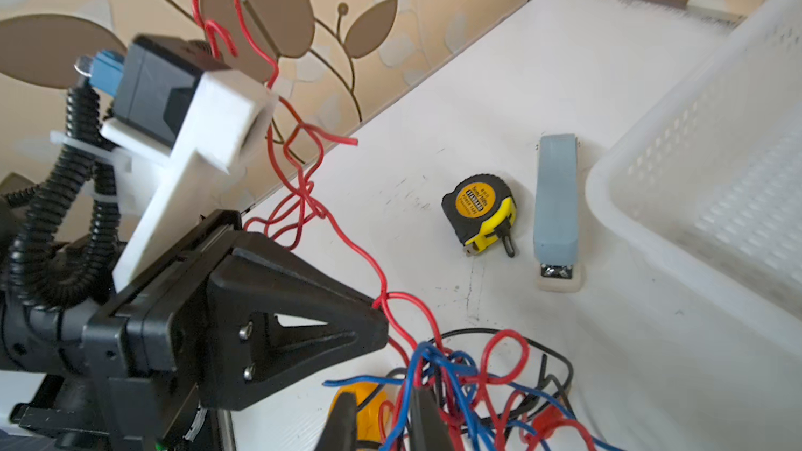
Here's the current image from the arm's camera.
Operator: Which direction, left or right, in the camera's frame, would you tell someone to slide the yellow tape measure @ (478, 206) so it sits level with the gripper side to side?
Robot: left
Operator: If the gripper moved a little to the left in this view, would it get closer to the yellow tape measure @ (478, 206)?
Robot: no
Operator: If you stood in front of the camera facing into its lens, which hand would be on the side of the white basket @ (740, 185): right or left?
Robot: left
